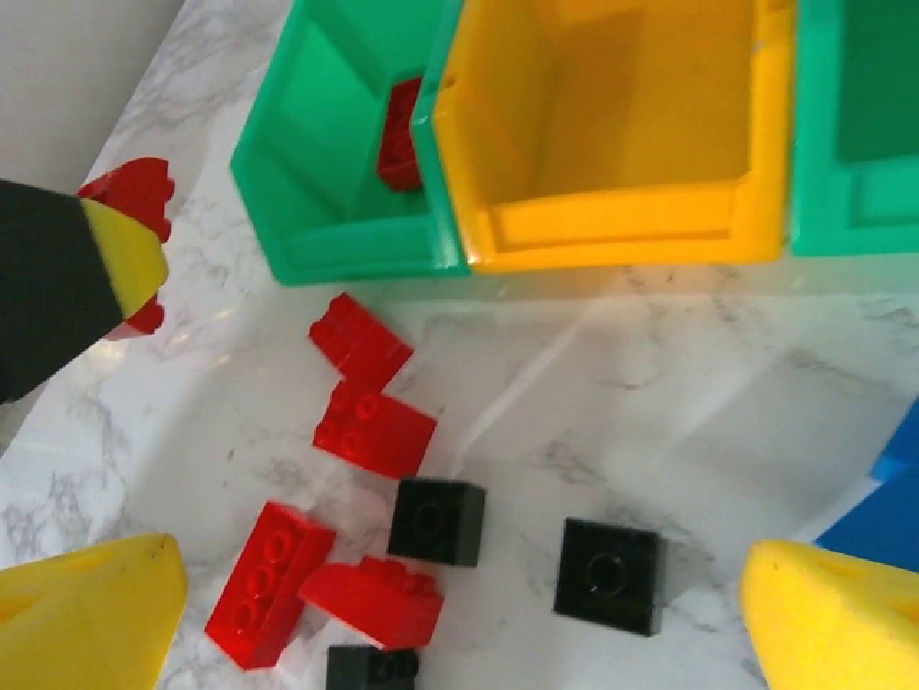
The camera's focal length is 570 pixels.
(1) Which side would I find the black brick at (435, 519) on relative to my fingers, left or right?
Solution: left
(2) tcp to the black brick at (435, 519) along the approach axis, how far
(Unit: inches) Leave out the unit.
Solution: 4.1
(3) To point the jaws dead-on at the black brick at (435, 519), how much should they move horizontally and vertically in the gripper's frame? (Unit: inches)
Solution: left 0.4 / down 3.2
